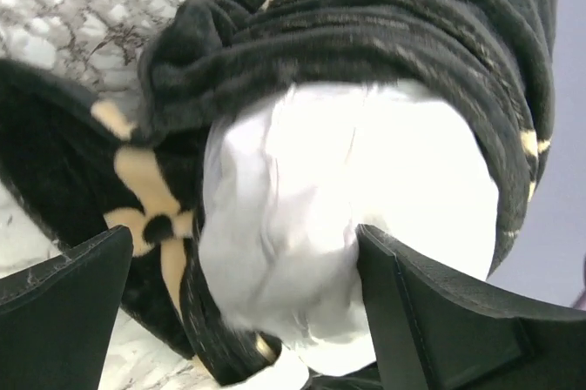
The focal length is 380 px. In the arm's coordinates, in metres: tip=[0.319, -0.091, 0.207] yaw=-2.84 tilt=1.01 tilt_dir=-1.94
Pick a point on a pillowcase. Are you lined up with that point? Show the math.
Pillowcase: at (64, 146)
Spot straight below the gripper: (225, 227)
Gap right in the image ≈ -0.010 m
Gap up in the image ≈ 0.029 m
Image right, in the arm's axes = (cos(yaw), sin(yaw)) = (cos(-2.84), sin(-2.84)) = (-0.955, -0.297)
Image up, in the arm's axes = (-sin(yaw), cos(yaw)) = (0.297, -0.955)
Move = gap right × image right + gap up × image up = -0.010 × (-0.955, -0.297) + 0.029 × (0.297, -0.955) = (0.018, -0.025) m
New position = tip + move = (0.319, -0.091) + (0.018, -0.025) = (0.337, -0.116) m
Distance to move = √(0.018² + (-0.025)²) = 0.031 m
Lined up (within 0.02 m)? 0.031 ≥ 0.02, so no
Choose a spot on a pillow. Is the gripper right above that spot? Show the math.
Pillow: at (343, 181)
Spot straight below the gripper: (225, 227)
Gap right in the image ≈ 0.031 m
Gap up in the image ≈ 0.020 m
Image right, in the arm's axes = (cos(yaw), sin(yaw)) = (cos(-2.84), sin(-2.84)) = (-0.955, -0.297)
Image up, in the arm's axes = (-sin(yaw), cos(yaw)) = (0.297, -0.955)
Move = gap right × image right + gap up × image up = 0.031 × (-0.955, -0.297) + 0.020 × (0.297, -0.955) = (-0.024, -0.028) m
New position = tip + move = (0.319, -0.091) + (-0.024, -0.028) = (0.295, -0.119) m
Distance to move = √((-0.024)² + (-0.028)²) = 0.037 m
Lined up (within 0.02 m)? 0.037 ≥ 0.02, so no
